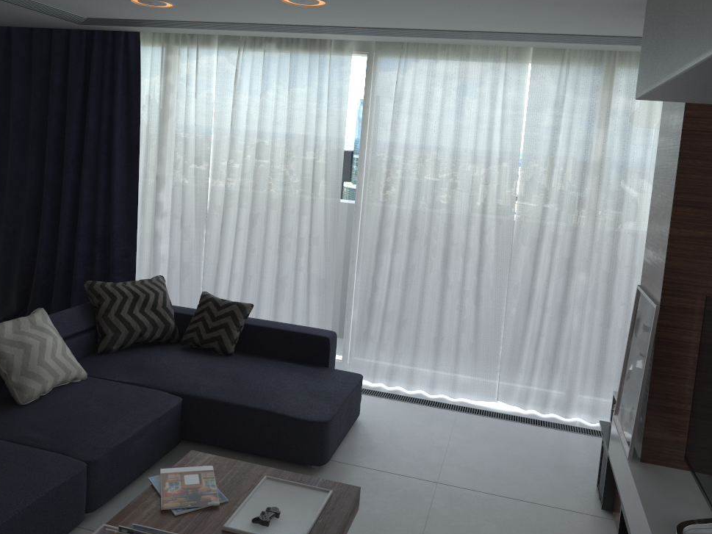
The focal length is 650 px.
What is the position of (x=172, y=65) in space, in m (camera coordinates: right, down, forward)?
(-1.49, -1.63, 5.12)

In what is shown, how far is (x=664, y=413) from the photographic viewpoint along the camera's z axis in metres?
2.90

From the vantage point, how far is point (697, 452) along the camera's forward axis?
264cm

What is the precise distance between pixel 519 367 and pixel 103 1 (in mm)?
3697

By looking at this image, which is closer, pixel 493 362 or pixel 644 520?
pixel 644 520

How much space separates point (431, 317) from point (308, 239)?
1.10 m

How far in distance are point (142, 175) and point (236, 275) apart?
1.15 meters

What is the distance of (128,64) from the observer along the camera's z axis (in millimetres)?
5159

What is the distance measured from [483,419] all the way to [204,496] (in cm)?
241

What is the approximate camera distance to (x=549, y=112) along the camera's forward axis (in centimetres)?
442

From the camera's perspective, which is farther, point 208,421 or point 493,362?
point 493,362

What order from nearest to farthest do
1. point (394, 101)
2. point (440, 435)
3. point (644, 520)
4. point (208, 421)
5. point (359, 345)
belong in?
point (644, 520), point (208, 421), point (440, 435), point (394, 101), point (359, 345)

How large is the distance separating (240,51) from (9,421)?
9.99 feet

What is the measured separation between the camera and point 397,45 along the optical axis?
4.58 meters

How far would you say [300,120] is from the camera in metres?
4.94

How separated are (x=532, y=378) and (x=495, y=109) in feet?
6.28

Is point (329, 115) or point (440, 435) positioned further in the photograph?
point (329, 115)

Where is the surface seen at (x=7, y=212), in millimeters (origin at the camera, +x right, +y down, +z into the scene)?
(-3014, -471, 5589)

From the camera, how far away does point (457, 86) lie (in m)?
4.49

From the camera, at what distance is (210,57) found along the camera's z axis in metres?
5.00

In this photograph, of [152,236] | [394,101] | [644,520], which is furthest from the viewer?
[152,236]

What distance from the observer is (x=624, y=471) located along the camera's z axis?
2985 millimetres

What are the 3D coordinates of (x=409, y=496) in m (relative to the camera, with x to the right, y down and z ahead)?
(0.28, 1.18, 3.50)
